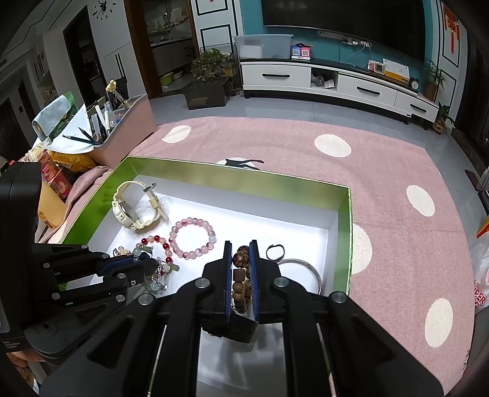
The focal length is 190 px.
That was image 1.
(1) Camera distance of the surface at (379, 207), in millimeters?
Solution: 211mm.
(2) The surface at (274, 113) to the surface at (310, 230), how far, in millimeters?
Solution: 1340mm.
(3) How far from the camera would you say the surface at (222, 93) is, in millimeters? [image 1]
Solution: 1431mm.
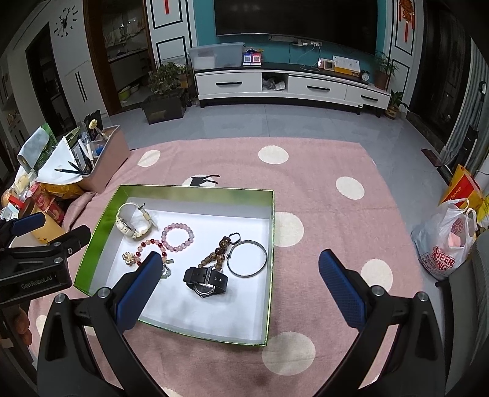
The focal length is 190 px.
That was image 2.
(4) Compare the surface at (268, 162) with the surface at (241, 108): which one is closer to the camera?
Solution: The surface at (268, 162).
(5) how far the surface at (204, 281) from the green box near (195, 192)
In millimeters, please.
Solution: 141mm.
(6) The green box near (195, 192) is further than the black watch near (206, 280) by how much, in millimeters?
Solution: 92mm.
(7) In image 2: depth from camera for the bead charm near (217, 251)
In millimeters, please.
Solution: 270mm.
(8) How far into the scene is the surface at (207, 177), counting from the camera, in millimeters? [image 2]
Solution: 399mm.
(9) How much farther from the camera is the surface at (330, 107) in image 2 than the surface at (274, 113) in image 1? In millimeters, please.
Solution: 274mm.
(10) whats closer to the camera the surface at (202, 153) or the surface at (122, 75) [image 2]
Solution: The surface at (202, 153).
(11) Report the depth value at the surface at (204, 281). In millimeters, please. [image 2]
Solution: 195mm.
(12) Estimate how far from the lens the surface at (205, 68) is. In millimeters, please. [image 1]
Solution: 1455mm.
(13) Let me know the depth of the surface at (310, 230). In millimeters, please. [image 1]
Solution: 203mm.
